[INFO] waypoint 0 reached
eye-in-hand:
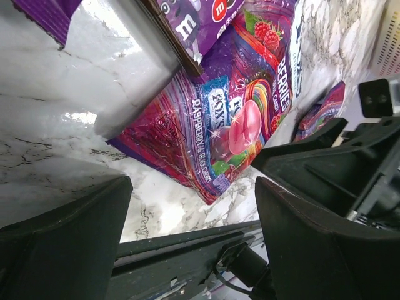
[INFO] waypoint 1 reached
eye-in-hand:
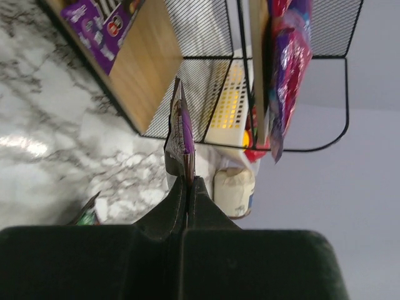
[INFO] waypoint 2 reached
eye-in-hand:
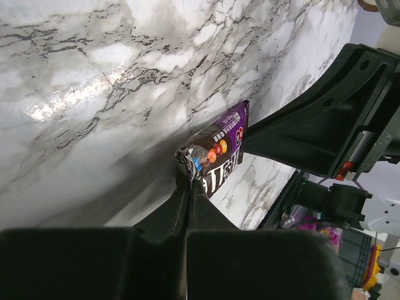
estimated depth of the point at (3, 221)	0.09 m
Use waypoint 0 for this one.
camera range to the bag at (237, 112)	0.15 m
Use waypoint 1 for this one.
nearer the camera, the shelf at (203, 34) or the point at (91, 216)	the point at (91, 216)
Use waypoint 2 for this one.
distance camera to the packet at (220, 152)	0.16 m
